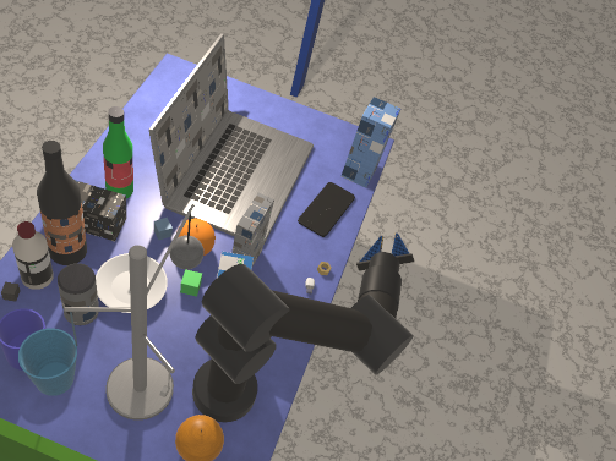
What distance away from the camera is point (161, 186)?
1.405 m

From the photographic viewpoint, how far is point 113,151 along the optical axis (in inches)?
52.53

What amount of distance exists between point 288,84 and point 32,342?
6.745 ft

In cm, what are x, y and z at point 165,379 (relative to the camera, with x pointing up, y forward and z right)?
(-27.4, 120.2, -26.1)

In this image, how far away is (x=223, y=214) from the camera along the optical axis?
146.5 centimetres

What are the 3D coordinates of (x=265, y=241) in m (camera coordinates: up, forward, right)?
(-0.024, 1.445, -0.093)

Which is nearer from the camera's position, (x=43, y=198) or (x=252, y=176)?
(x=43, y=198)

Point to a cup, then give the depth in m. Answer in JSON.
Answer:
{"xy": [49, 360], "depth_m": 1.096}

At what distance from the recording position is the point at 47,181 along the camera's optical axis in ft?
3.793

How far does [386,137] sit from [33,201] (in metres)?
1.373

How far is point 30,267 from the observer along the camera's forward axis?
1.215m

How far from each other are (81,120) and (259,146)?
121.4 cm

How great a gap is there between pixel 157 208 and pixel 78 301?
339 millimetres

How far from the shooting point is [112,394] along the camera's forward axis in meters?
1.165

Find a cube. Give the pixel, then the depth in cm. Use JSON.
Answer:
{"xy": [191, 283], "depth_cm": 131.4}

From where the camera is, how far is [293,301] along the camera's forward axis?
100.1cm

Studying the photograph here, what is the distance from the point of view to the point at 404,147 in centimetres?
280.2

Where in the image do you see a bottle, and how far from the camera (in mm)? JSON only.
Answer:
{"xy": [61, 209], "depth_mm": 1186}
